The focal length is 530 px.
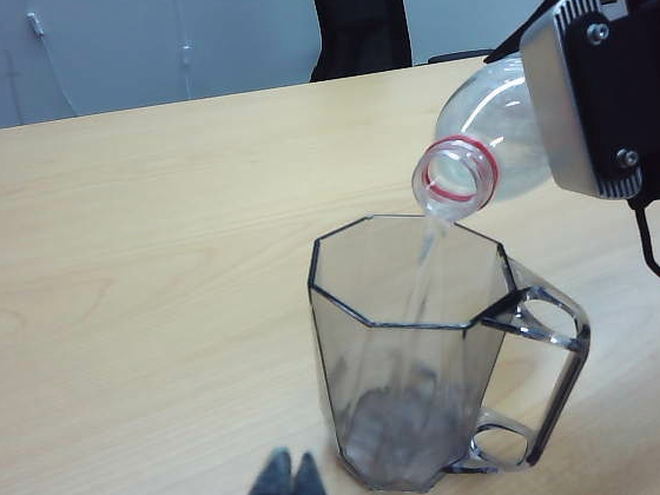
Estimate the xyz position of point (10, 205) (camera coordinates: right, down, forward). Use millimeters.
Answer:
(-275, -36, 472)

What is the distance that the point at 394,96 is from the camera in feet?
2.40

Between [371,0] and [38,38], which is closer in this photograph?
[371,0]

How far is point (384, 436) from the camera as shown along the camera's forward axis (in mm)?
215

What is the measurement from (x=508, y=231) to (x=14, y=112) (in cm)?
171.9

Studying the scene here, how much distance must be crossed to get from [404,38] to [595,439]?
1.33 metres

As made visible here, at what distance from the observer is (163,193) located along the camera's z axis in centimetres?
48.7

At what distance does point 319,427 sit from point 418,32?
6.788 feet

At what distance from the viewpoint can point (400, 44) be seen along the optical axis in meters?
1.42

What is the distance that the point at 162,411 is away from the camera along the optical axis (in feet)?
0.91

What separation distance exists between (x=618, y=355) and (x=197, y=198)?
0.35 metres

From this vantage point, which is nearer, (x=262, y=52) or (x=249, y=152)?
(x=249, y=152)

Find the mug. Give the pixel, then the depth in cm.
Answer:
[407, 352], 18.4 cm

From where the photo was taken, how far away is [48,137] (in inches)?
23.98

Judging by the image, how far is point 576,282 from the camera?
1.207 ft

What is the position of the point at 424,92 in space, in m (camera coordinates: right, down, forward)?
(0.132, -0.216, 0.747)

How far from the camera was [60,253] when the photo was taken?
406 mm

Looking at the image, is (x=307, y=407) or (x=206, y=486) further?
(x=307, y=407)
